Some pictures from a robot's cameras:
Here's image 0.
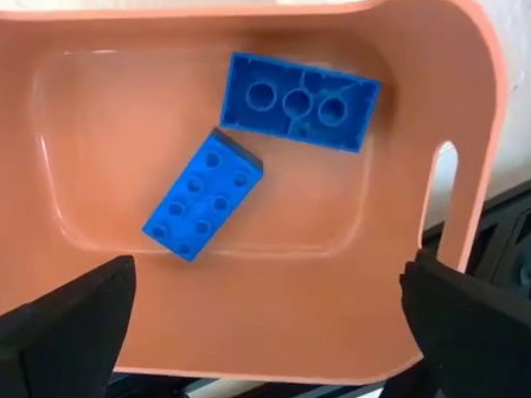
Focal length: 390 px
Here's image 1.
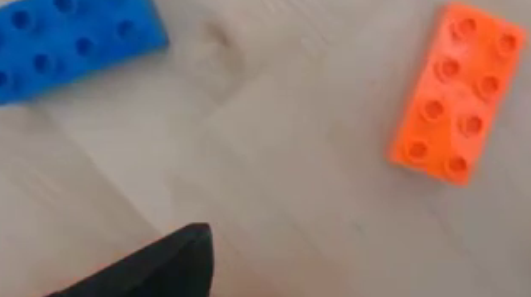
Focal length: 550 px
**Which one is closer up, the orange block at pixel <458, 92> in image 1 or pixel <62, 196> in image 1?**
orange block at pixel <458, 92> in image 1

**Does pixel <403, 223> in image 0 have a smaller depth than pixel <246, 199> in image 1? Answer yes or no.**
Yes

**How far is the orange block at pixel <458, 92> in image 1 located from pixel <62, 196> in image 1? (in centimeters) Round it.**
16

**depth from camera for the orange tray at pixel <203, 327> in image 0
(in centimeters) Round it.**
18

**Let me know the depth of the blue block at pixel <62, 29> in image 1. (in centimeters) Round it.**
20

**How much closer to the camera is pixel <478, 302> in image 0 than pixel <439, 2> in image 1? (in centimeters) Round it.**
13

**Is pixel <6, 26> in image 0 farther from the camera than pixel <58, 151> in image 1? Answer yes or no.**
No

